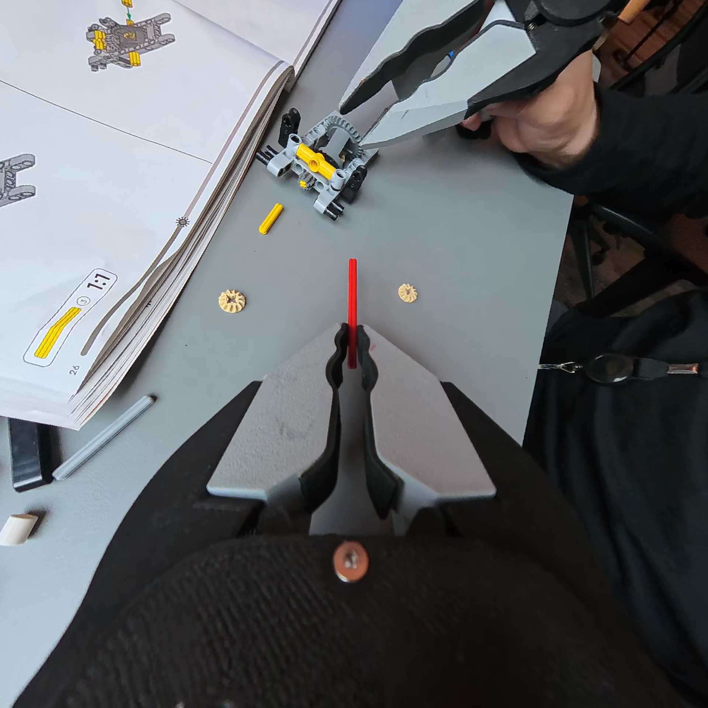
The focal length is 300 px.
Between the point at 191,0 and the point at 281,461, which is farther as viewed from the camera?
the point at 191,0

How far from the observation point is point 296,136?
0.575ft

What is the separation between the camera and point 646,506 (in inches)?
8.35

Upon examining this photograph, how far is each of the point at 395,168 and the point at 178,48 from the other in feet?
0.506

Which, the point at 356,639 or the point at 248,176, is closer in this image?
the point at 356,639

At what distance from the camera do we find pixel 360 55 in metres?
0.261

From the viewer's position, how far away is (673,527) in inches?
7.91

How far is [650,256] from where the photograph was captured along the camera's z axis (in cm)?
39.7

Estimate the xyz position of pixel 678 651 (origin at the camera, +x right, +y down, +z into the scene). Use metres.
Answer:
(0.232, 0.213, 0.213)

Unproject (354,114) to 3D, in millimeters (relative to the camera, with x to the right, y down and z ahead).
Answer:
(0, -188, 233)

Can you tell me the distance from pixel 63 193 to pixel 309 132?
0.456 ft

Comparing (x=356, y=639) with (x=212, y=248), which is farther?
(x=212, y=248)

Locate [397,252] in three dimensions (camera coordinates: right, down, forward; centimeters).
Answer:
(3.0, -6.9, 20.2)

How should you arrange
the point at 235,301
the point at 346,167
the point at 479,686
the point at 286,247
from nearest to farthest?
1. the point at 479,686
2. the point at 235,301
3. the point at 286,247
4. the point at 346,167

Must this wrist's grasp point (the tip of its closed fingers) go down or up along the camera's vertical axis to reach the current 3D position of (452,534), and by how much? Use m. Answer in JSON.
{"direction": "down", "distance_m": 0.051}

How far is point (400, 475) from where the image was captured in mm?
68

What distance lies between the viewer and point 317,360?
10.5cm

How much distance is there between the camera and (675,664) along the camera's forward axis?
220mm

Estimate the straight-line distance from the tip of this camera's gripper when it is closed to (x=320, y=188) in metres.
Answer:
0.099

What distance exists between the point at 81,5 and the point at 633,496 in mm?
480

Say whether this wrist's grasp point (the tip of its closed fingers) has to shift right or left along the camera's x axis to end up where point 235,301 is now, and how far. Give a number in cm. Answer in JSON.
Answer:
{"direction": "left", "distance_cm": 6.2}

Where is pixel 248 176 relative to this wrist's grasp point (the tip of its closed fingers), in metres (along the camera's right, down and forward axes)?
(-0.066, -0.096, 0.033)

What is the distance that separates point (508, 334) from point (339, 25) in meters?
0.313

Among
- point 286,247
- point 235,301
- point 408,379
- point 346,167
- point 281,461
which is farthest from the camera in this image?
point 346,167

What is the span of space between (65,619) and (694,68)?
1395 millimetres

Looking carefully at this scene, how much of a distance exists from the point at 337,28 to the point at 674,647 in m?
0.561

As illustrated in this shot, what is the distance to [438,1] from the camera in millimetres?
165
